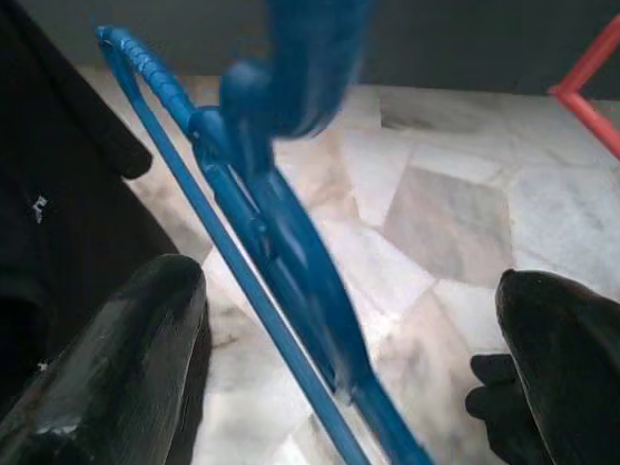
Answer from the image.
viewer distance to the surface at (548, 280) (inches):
4
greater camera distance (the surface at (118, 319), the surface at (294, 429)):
surface at (294, 429)
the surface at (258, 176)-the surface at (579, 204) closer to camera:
surface at (258, 176)
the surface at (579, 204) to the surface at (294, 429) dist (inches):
30
